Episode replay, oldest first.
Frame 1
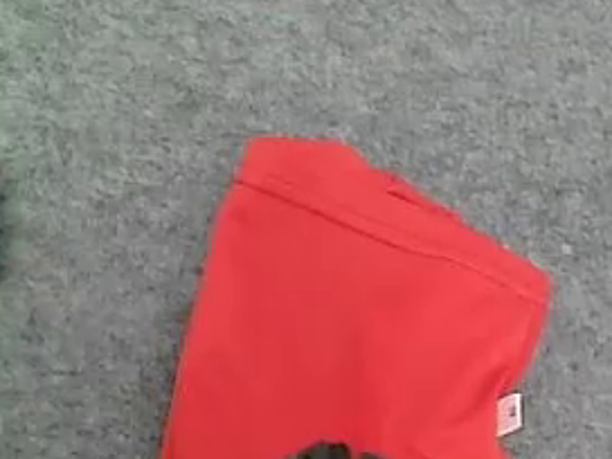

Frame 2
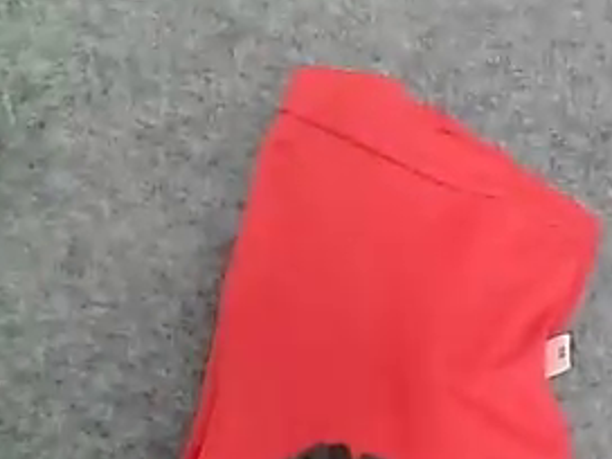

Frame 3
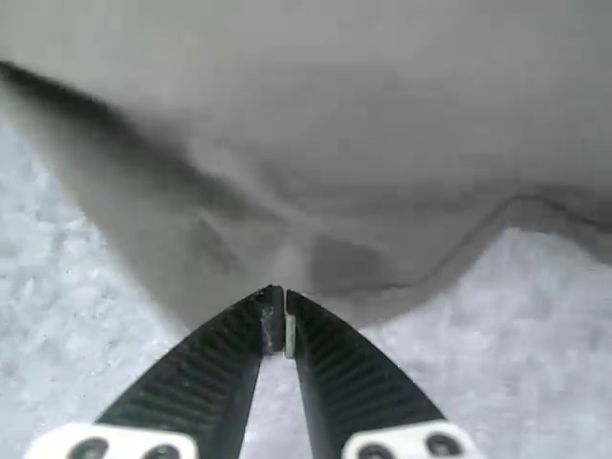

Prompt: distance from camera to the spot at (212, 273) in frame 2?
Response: approximately 37.3 centimetres

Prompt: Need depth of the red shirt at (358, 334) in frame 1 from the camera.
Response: approximately 36.7 centimetres

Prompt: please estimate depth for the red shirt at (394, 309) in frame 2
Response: approximately 35.0 centimetres

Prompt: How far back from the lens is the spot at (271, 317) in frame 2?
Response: approximately 34.2 centimetres

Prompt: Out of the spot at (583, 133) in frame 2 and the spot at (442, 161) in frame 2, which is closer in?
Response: the spot at (442, 161) in frame 2

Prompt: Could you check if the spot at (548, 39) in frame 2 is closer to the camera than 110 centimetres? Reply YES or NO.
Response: YES

